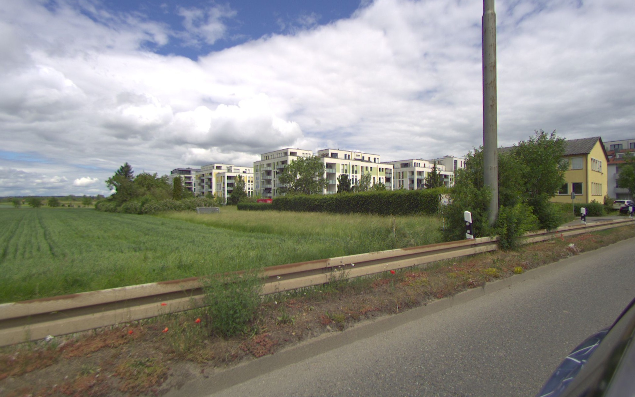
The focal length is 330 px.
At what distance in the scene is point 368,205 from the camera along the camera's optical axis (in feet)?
148

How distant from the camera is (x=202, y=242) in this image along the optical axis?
17.0 meters

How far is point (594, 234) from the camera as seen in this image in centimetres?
1122

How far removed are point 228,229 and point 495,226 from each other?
72.8 ft

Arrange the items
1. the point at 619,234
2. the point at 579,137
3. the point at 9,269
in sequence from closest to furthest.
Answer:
the point at 9,269, the point at 619,234, the point at 579,137

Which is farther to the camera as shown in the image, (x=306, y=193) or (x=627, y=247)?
(x=306, y=193)

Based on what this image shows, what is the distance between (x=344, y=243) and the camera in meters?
13.7

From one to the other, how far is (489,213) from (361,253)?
7.11 m

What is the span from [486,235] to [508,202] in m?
1.68

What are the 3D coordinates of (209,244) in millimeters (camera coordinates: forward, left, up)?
(15574, 4924, -2267)

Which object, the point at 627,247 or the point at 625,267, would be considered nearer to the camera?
the point at 625,267

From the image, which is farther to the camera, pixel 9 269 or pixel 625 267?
pixel 9 269

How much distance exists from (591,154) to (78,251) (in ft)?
183

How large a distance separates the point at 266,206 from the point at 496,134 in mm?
60968

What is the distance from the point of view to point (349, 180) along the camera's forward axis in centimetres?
7934

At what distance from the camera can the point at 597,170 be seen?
150 feet

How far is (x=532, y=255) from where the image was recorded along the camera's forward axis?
703cm

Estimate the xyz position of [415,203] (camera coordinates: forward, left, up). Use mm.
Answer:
(39641, -12293, -991)

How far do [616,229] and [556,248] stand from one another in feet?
26.7

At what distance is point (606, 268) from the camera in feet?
23.3

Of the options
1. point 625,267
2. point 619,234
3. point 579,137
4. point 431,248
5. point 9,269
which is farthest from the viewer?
point 579,137

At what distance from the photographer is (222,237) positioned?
1908 cm

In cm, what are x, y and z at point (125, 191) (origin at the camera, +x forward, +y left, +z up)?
(7728, 4410, 84)
